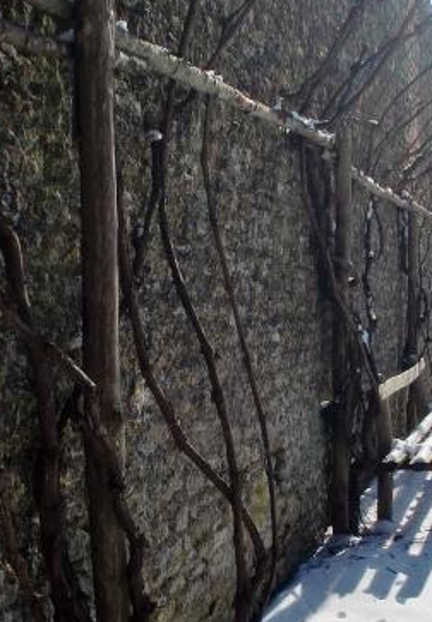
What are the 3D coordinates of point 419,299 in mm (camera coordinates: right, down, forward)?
(1756, -105, 6720)

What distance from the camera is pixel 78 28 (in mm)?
1936

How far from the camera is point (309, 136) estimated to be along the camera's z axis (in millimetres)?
3764

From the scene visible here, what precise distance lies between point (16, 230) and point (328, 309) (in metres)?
2.62

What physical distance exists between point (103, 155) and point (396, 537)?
3.10m

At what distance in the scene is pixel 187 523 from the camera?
2648 mm

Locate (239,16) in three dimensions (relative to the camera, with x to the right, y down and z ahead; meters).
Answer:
(0.08, -0.99, 2.76)

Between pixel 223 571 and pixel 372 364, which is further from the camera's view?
pixel 372 364

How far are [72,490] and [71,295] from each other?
0.50 meters

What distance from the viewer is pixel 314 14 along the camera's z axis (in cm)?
414

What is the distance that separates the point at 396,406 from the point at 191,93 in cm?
408

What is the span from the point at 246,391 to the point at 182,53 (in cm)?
136

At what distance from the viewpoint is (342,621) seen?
10.5 feet

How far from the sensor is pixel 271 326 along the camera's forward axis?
3508 millimetres

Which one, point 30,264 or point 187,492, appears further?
point 187,492

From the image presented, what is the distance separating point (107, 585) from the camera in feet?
6.39

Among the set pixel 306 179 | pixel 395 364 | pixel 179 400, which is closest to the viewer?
pixel 179 400

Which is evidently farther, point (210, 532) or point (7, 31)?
point (210, 532)

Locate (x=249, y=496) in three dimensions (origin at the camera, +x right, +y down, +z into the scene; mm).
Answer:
(138, 768, 3229)

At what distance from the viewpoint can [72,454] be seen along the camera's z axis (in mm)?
2033

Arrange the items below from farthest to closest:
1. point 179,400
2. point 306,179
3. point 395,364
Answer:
1. point 395,364
2. point 306,179
3. point 179,400

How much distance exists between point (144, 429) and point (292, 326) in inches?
59.6

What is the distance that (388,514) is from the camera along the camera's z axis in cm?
460
